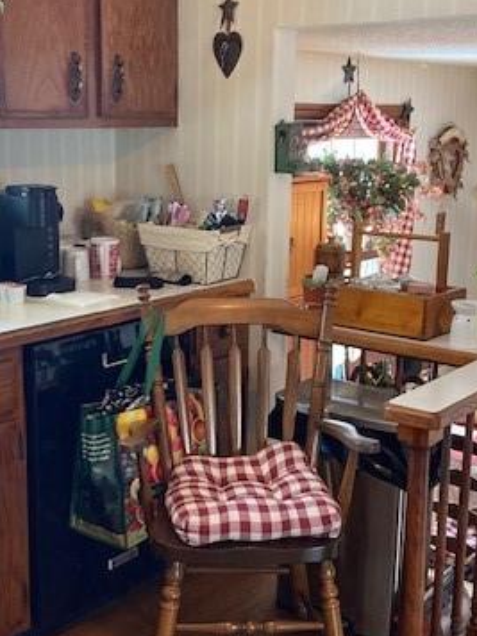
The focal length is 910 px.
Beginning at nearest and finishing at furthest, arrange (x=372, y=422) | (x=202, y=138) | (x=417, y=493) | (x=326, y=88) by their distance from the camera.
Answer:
(x=417, y=493) → (x=372, y=422) → (x=202, y=138) → (x=326, y=88)

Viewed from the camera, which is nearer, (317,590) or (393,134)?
(317,590)

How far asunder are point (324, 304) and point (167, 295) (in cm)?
58

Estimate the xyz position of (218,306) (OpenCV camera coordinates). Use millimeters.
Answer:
(-51, -30, 2329)

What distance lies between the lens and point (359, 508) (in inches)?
98.4

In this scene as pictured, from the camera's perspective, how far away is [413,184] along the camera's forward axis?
17.2ft

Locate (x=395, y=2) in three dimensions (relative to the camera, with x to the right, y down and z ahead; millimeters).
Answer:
(446, -899, 2623)

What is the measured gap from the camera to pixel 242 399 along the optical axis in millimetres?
2725

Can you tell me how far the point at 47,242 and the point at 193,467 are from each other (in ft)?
2.77

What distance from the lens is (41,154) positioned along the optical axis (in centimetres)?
301

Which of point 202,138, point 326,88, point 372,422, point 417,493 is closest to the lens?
point 417,493

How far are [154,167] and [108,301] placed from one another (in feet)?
2.76

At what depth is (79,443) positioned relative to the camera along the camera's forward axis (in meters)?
2.42

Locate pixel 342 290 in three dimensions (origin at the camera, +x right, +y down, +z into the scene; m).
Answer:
(0.31, -0.08, 2.77)

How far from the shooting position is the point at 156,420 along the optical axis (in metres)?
2.28

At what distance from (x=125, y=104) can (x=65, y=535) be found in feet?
4.47

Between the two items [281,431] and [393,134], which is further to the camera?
[393,134]

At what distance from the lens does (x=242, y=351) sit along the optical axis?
9.80 feet

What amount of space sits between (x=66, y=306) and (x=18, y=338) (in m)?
0.26

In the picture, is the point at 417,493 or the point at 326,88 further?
the point at 326,88

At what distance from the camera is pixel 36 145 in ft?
9.80

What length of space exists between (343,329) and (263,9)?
3.46ft

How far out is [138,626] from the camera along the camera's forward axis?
258 centimetres
